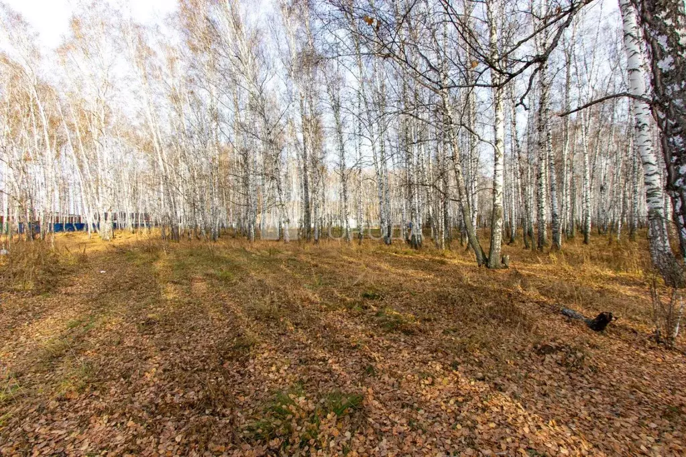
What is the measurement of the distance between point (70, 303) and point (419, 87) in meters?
12.4

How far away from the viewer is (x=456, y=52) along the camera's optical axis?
9.34 ft

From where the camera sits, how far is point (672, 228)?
5.56 metres

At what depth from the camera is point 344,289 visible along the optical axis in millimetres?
5961

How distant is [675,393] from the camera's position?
2535 millimetres

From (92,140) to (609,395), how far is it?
29454 millimetres

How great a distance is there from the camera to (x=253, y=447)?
7.03 ft

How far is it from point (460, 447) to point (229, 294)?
4.93m

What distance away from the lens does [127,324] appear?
14.4ft

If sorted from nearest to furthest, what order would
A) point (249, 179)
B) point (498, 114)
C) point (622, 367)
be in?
point (622, 367), point (498, 114), point (249, 179)

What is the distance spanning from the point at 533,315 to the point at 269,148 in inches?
509

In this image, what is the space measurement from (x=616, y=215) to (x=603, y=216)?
7005mm

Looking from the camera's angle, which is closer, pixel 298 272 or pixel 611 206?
pixel 298 272

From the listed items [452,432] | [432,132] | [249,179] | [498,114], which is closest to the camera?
[452,432]

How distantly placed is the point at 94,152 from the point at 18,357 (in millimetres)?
26320

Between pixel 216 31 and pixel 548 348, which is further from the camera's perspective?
pixel 216 31

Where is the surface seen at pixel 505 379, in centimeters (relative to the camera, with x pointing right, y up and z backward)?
(158, -147, -280)

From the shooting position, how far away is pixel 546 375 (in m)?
2.86

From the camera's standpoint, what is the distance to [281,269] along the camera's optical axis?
317 inches

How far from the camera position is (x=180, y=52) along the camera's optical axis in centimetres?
1631

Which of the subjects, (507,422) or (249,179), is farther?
(249,179)

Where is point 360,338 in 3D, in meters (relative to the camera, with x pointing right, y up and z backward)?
(0.23, -1.45, -3.78)

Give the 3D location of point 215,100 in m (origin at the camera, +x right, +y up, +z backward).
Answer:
(-7.29, 7.31, -16.48)
